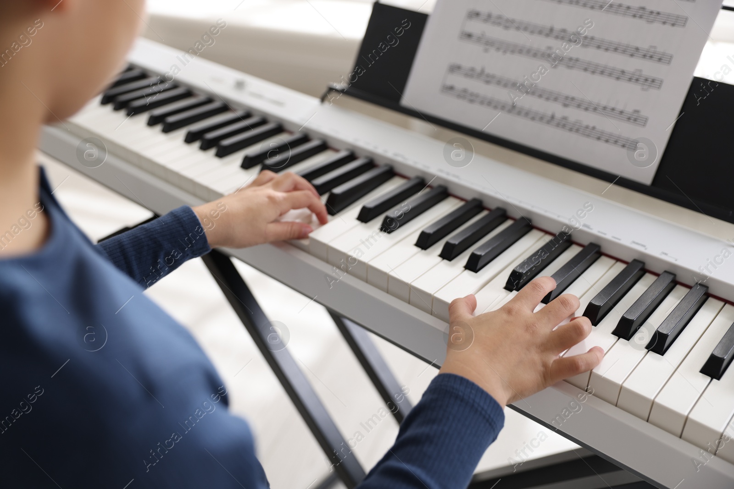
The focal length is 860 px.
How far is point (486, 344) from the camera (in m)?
0.671
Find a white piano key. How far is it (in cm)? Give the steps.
Position in the image: (378, 239)
Edges: (330, 261), (460, 200)
Size in pixels = √((460 - 330)² + (261 - 200)²) = 144 px
True size ≈ 13.6 cm
Depth = focal length × true size / size in pixels = 860 × 13.6 / 144 = 81.2 cm
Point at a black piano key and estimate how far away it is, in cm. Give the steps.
Position in the image: (677, 320)
Edges: (653, 350), (704, 285)
Size in pixels = √((704 - 653)² + (350 - 285)²) = 83 px
True size ≈ 6.8 cm
Depth = focal length × true size / size in pixels = 860 × 6.8 / 83 = 70.5 cm
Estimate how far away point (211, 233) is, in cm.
83.2
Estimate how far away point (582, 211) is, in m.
0.828
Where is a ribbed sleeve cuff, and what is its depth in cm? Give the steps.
Position in the image: (467, 403)
Edges: (432, 381), (503, 426)
Size in pixels = √((503 - 432)² + (426 - 381)²) = 84 px
True size ≈ 6.2 cm
Depth = focal length × true size / size in pixels = 860 × 6.2 / 84 = 63.5 cm
